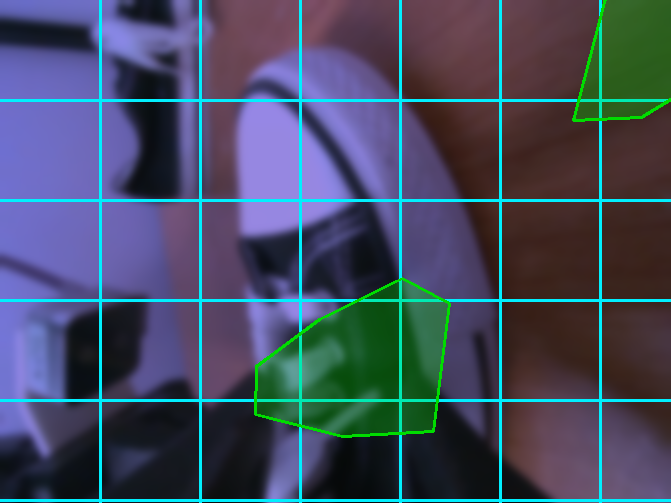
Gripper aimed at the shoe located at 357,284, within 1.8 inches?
yep
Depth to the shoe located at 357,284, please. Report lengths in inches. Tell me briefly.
The camera is 4.0 inches from the shoe located at 357,284.
